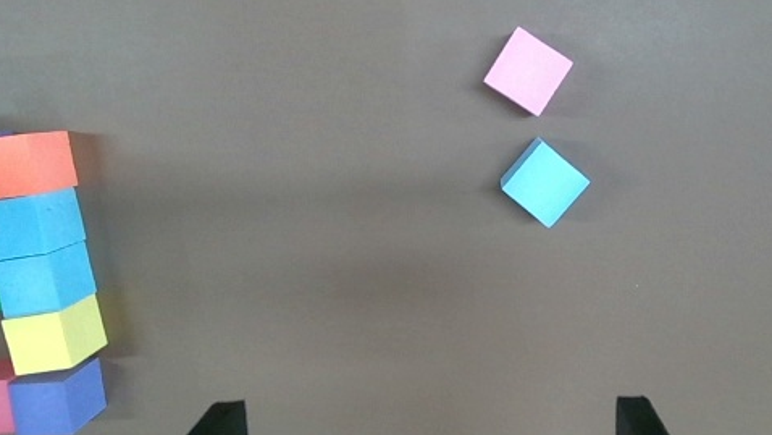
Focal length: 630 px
Input: Judging by the image, how wide do you think the pink block seen at 528,70 is? In centimetres, please. Just the number.
Output: 6.3
Input: For my lab report, what is the width of the yellow block seen at 58,340? In centimetres, please. Just the number.
Output: 5.9
Input: Tell me how far into the scene the orange block seen at 23,164 sits, measured from the camera. In centimetres, please. Just the number.
Output: 60.2
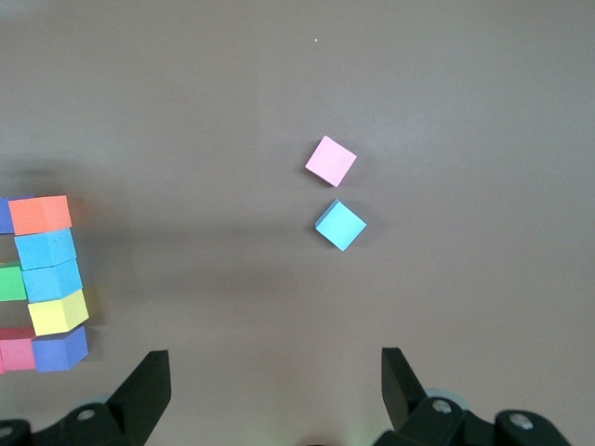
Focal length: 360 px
Input: Judging by the image, how wide do you think the orange block seen at 42,214 is? In centimetres, please. Just the number.
Output: 5.6
Input: For my lab report, what is the width of the light blue block seen at 52,282? In centimetres, please. Just the number.
Output: 5.7
Input: Tell me how far into the scene the yellow block seen at 52,316 sits, measured from the camera. In centimetres, please. Just the number.
Output: 62.7
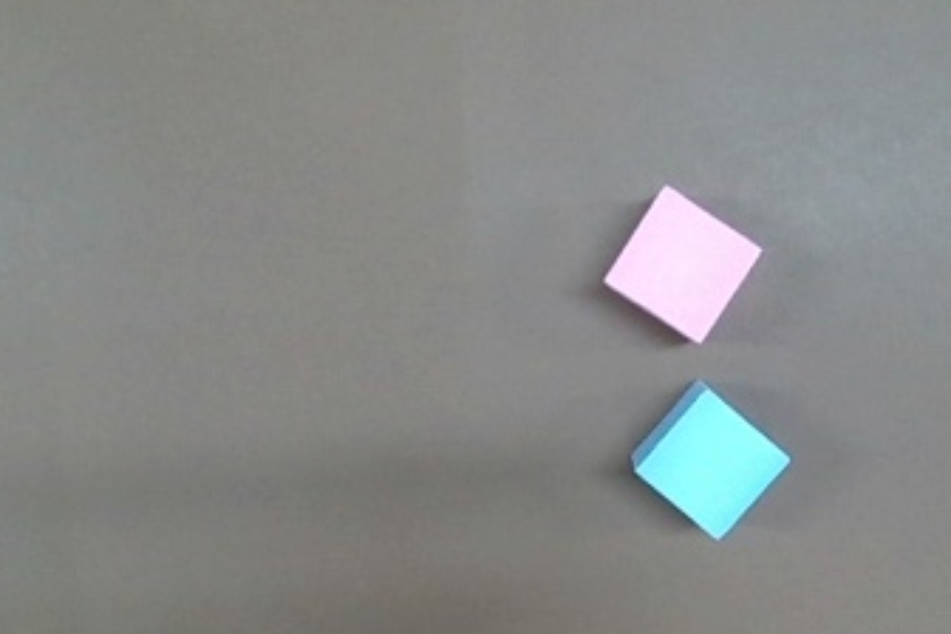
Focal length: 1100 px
Input: Tell me how far into the scene the pink block seen at 683,261 sits, measured from the camera. In centimetres, please. Just the number.
Output: 57.7
